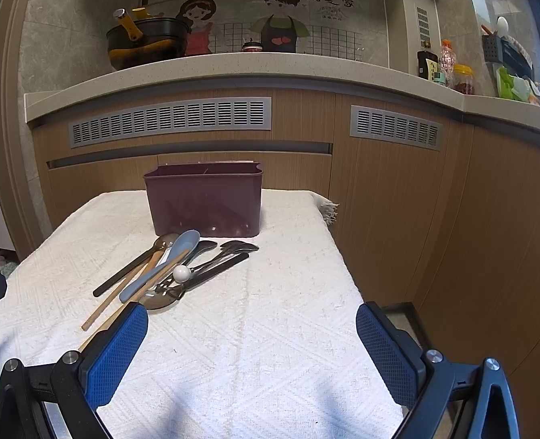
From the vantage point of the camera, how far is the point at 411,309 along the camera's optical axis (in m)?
0.822

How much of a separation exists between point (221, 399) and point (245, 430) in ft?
0.112

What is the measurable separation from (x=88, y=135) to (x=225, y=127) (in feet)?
1.346

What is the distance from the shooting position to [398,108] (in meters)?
0.536

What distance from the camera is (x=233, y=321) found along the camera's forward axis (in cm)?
23.9

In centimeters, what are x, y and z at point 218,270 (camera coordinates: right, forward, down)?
(-6.6, 31.2, 6.5)

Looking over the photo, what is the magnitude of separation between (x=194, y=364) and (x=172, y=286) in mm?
119

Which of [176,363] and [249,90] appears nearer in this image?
[176,363]

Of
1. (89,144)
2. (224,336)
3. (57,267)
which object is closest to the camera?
(224,336)

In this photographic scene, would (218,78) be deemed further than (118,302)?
Yes

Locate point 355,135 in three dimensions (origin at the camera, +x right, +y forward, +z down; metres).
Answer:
(0.216, 0.570, -0.209)

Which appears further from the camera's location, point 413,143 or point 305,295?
point 413,143

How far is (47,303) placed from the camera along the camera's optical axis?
214mm

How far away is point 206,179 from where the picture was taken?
350 mm

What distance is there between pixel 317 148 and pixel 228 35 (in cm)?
79.1

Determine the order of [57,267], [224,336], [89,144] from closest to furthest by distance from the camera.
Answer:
1. [224,336]
2. [57,267]
3. [89,144]

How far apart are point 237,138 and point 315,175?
0.214m

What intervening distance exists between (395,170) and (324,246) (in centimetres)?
38.3

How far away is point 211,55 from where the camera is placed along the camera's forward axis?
46.2cm

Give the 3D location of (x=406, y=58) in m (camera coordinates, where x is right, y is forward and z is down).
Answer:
(0.605, 0.789, -0.702)

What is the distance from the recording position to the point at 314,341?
0.218 m

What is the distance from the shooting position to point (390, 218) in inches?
26.12

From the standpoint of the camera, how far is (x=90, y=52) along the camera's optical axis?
704 mm
